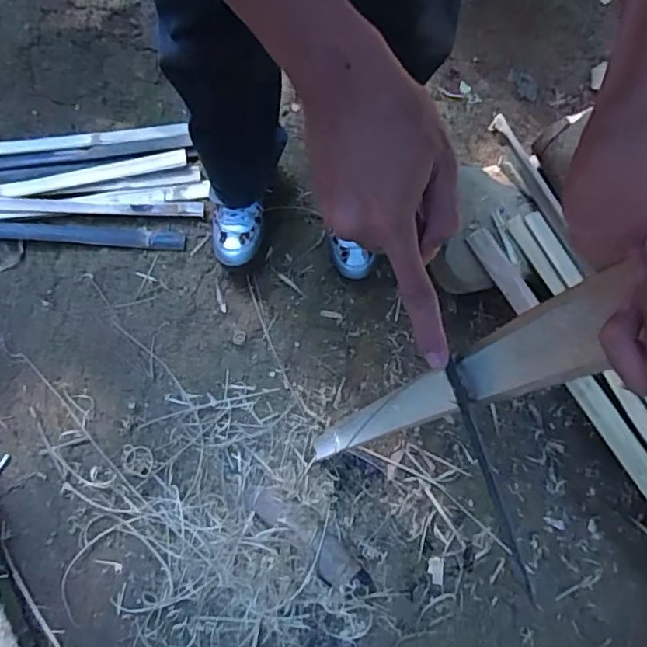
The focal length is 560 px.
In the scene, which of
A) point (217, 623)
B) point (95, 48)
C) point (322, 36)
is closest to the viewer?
point (322, 36)

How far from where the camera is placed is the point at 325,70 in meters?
0.30

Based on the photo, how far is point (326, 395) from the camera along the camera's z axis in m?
1.03

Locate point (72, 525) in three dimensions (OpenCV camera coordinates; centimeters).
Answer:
(-44.4, 35.7, 94.5)

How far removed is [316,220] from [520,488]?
618mm

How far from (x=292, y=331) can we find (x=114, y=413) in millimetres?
361

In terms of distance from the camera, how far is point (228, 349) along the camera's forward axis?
1.04m

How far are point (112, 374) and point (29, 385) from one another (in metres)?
0.15

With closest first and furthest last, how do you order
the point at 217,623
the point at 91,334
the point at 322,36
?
1. the point at 322,36
2. the point at 217,623
3. the point at 91,334

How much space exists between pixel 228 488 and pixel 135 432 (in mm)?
199

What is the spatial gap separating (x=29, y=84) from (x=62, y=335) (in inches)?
21.16

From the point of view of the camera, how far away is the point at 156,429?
995mm

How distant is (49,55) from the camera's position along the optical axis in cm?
115.9

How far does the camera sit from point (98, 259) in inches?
41.87

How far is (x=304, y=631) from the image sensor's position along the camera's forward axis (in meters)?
0.94

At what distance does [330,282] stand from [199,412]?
346 millimetres

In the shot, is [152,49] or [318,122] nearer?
[318,122]

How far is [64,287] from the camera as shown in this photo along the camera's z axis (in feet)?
3.45

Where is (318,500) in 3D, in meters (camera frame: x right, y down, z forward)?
(-0.012, 0.311, 0.970)

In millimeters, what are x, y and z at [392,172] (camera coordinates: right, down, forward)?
(35, -79, 304)

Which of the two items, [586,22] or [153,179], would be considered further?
[586,22]

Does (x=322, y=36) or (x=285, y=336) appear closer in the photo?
(x=322, y=36)

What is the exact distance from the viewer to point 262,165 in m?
0.99
